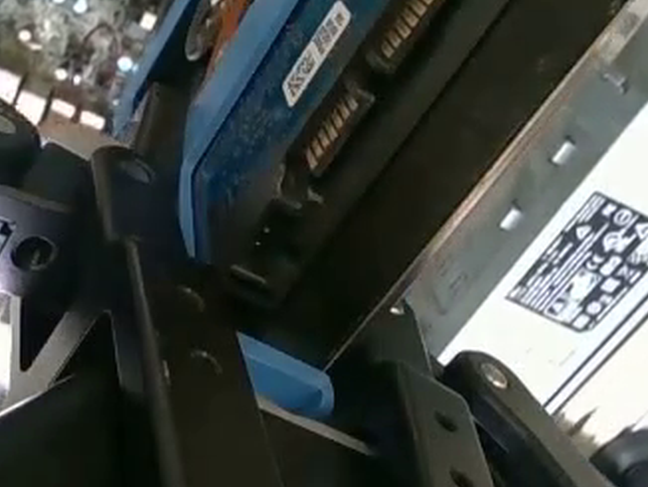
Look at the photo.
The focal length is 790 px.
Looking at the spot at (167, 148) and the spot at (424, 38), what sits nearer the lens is the spot at (424, 38).
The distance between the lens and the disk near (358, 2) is 10.4 cm.
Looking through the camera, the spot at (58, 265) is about 10.8 cm away.
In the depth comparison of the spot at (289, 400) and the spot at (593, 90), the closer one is the spot at (289, 400).
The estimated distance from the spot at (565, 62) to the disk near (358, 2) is 2.7 cm.
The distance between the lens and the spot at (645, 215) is 36.5 cm.
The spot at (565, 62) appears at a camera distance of 9.4 cm.
